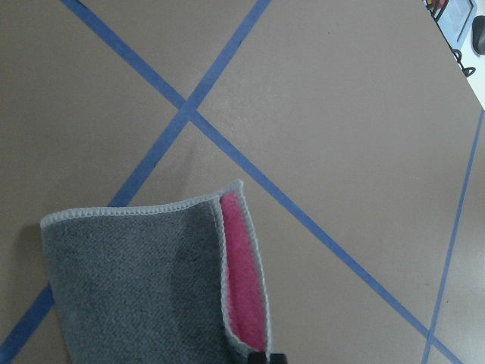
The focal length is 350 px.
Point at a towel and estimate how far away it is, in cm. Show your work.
Pixel: (155, 283)
Opposite edges: (56, 303), (261, 268)
Size in pixels = sqrt((261 - 56)^2 + (303 - 268)^2) = 208 px
Real size: about 11.7 cm
Depth = focal length * real size / size in pixels = 350 * 11.7 / 208 = 19.7 cm
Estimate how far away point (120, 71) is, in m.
0.23
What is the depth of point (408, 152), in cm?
43.4
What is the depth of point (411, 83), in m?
0.46
